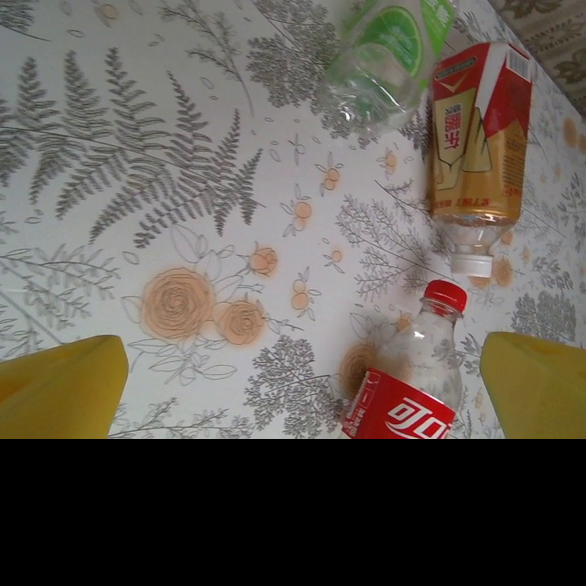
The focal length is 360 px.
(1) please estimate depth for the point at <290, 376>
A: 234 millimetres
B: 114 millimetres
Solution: A: 234 millimetres
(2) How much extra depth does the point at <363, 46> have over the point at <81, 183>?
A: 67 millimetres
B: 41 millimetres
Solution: B: 41 millimetres
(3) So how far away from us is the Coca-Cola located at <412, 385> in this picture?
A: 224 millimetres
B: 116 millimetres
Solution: A: 224 millimetres
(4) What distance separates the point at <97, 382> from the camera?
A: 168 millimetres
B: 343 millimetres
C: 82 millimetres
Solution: C: 82 millimetres
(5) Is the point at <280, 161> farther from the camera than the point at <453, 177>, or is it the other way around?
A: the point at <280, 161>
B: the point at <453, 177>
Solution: B: the point at <453, 177>
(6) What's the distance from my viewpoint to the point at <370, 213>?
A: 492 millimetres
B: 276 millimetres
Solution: B: 276 millimetres
